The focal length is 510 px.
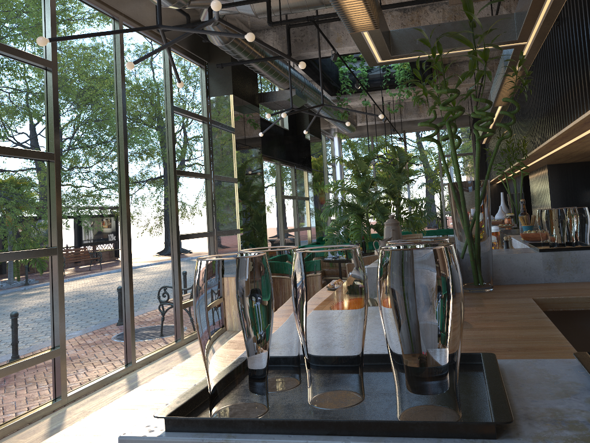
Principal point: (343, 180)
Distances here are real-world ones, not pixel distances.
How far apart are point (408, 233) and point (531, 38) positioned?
40.1 ft

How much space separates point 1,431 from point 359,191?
8285 mm

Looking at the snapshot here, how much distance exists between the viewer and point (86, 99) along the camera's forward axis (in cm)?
499

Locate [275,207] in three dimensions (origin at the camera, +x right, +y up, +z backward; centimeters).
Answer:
(-133, -54, -1001)

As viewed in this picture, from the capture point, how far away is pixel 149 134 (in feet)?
19.6

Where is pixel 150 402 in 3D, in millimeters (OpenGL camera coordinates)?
(-447, -513, -1182)

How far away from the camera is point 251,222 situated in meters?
7.64

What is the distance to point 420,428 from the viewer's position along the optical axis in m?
0.57

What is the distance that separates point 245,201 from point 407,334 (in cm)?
707

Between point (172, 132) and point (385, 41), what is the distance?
4426mm

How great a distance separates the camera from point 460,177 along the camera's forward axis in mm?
2395

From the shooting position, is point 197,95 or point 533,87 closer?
point 533,87

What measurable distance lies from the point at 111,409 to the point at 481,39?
7.29ft

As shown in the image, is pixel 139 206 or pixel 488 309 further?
pixel 139 206

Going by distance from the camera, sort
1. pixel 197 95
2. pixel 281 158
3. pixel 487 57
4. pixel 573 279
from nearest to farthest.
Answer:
pixel 487 57, pixel 573 279, pixel 197 95, pixel 281 158

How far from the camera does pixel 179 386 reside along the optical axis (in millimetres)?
1291

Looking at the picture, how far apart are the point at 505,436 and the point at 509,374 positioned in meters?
0.22

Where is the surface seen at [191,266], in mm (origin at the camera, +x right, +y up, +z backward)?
(-1988, -1119, -6688)

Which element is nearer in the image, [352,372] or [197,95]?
[352,372]

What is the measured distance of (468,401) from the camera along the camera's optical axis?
66cm

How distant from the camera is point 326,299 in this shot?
0.66 metres

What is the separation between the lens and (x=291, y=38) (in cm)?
797

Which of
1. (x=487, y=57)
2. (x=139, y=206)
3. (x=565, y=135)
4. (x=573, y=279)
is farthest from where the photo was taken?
(x=139, y=206)
